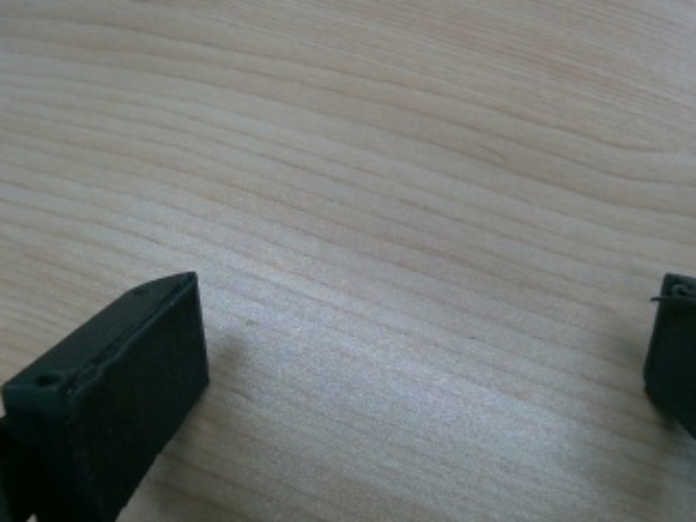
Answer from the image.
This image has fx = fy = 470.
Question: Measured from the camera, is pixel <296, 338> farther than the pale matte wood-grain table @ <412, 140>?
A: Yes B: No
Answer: B

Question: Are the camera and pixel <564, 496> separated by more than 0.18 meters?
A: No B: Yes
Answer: A

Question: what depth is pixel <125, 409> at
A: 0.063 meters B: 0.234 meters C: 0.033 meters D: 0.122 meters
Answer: A

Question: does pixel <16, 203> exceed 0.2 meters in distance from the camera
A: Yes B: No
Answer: B

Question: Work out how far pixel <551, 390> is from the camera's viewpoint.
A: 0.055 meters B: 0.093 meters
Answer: B

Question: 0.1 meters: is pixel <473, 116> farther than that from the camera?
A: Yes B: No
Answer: A

